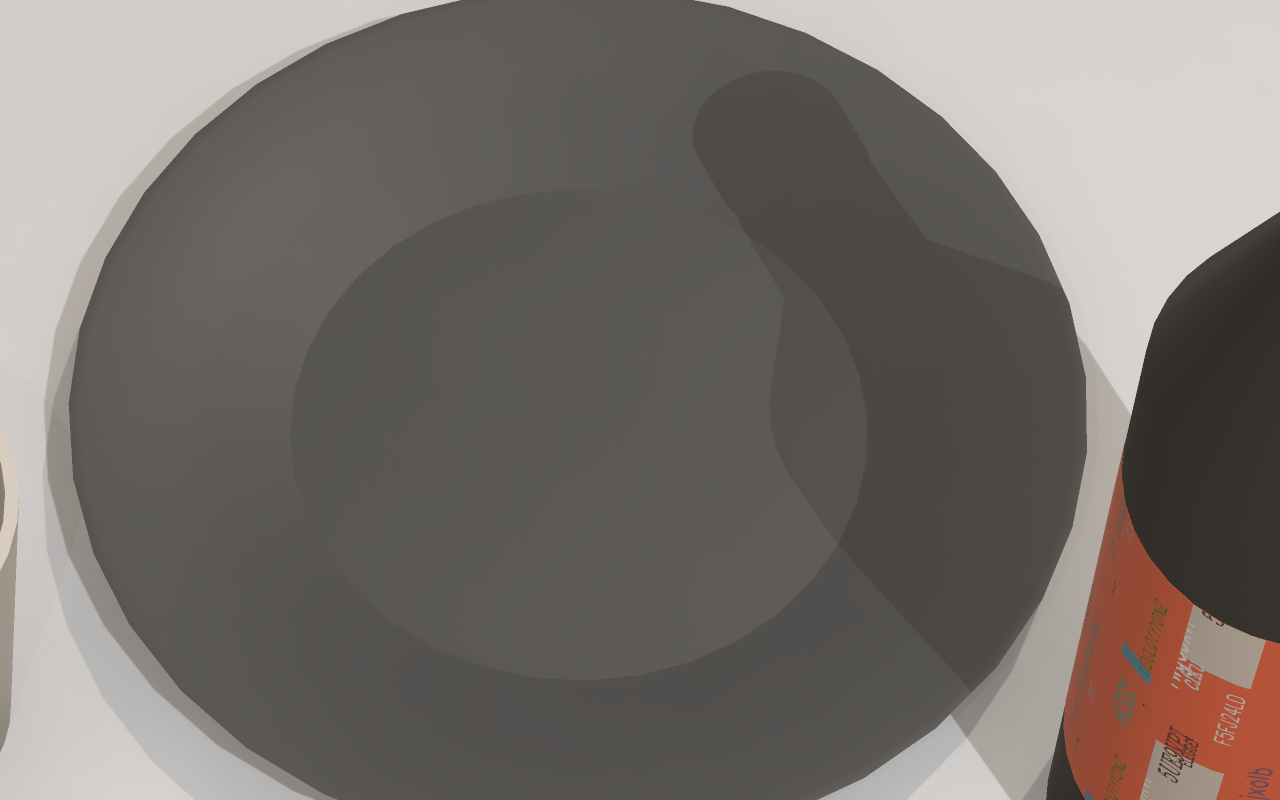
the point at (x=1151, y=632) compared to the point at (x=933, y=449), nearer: The point at (x=1151, y=632)
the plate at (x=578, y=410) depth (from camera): 38.0 in
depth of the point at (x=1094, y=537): 37.5 in
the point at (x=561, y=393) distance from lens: 38.1 in
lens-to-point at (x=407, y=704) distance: 36.0 in
